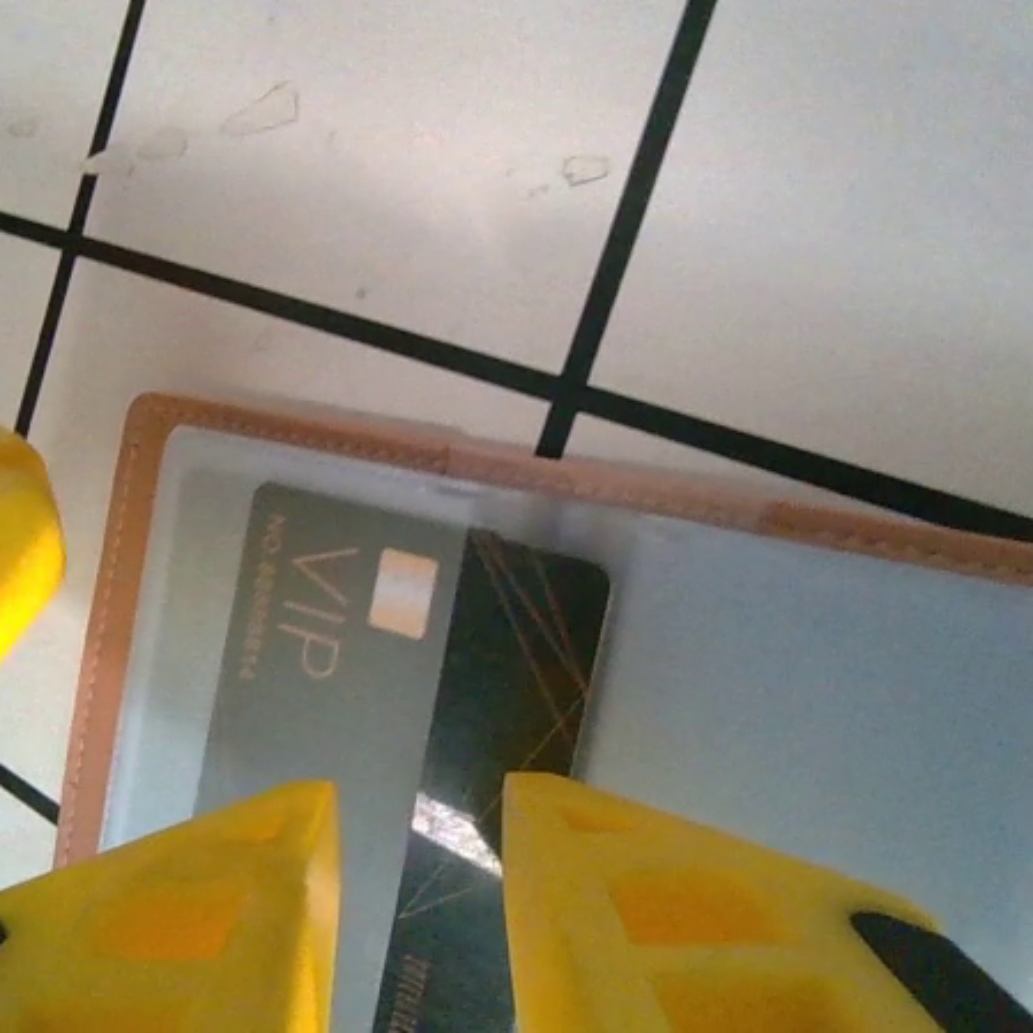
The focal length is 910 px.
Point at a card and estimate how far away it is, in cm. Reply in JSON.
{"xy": [353, 631], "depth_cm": 12.9}
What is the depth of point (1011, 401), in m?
0.10
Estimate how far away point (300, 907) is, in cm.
6.9
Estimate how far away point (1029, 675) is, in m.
0.10
